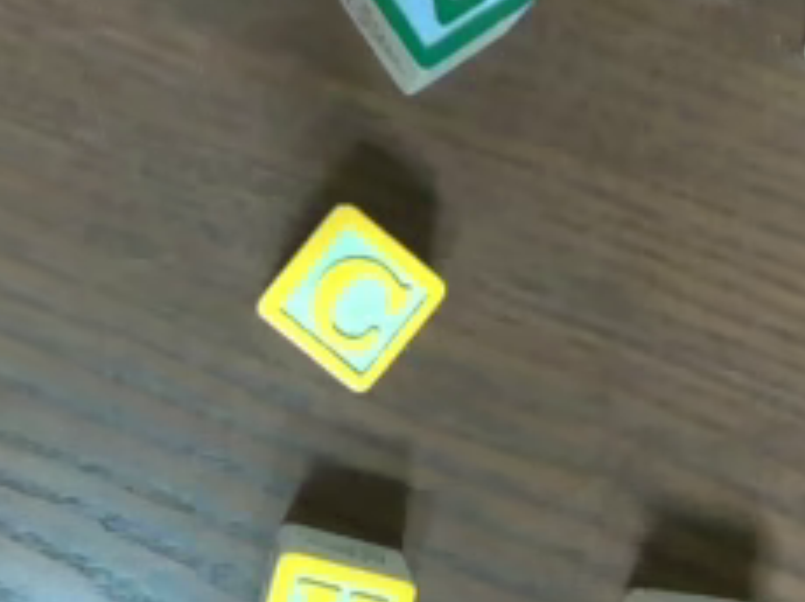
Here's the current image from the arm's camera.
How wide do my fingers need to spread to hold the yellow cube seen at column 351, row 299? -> 30 millimetres
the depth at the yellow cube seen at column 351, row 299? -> 240 millimetres
